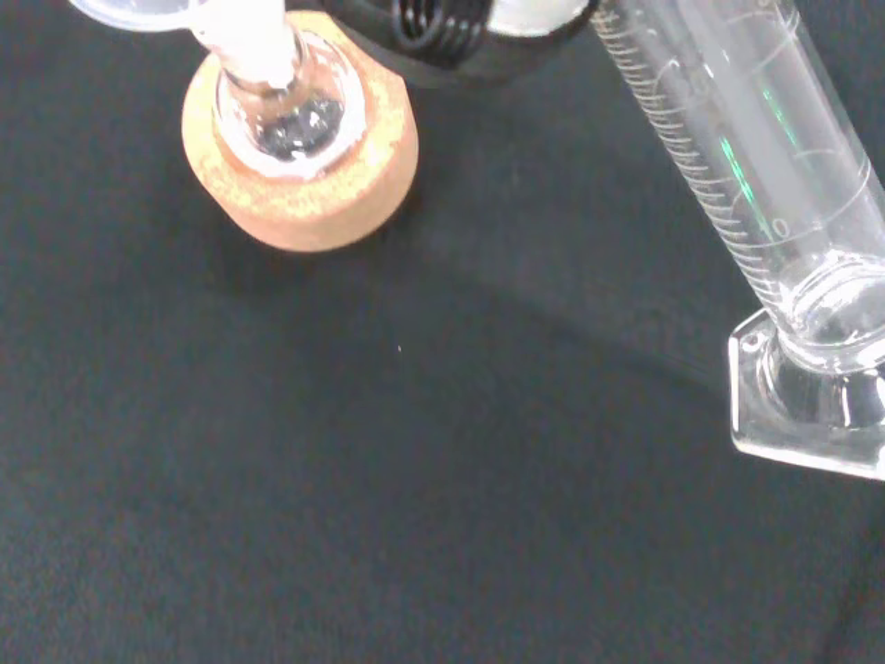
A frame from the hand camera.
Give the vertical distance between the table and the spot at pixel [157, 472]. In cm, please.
It's 0.0 cm up.
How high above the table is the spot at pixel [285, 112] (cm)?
It's 4.5 cm up.
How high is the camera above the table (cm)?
It's 28.5 cm up.
